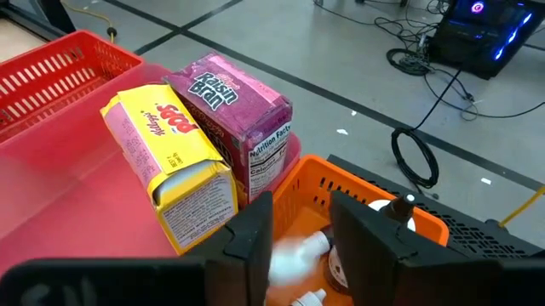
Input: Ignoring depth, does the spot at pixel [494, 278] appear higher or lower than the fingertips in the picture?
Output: lower
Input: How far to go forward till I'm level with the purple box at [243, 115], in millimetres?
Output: ~49 millimetres
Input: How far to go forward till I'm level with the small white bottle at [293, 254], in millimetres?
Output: ~78 millimetres
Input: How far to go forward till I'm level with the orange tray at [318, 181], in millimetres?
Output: ~107 millimetres
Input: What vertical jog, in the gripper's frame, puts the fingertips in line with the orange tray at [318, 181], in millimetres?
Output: 43 millimetres down
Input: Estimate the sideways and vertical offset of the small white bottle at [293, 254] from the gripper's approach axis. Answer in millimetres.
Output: 4 millimetres to the right, 92 millimetres down
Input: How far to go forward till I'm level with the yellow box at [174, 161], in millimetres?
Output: ~14 millimetres
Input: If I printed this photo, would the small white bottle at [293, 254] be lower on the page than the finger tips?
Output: yes
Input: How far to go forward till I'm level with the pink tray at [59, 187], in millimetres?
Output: ~128 millimetres
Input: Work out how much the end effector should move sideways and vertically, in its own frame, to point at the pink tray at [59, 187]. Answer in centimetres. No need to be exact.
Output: 21 centimetres to the left, 6 centimetres down
